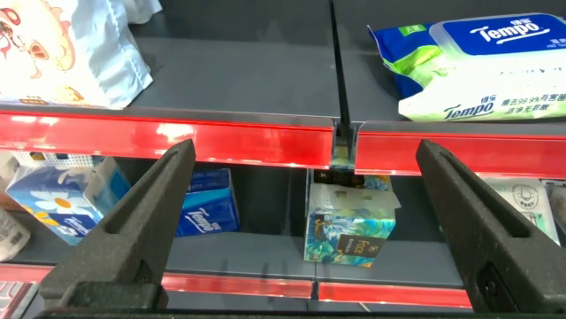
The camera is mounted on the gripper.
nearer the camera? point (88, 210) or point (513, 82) Point (513, 82).
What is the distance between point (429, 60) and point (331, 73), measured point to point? About 3.6 in.
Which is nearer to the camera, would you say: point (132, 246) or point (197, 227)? Point (132, 246).
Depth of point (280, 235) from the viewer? About 24.5 in.
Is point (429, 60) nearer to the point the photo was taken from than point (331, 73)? Yep.
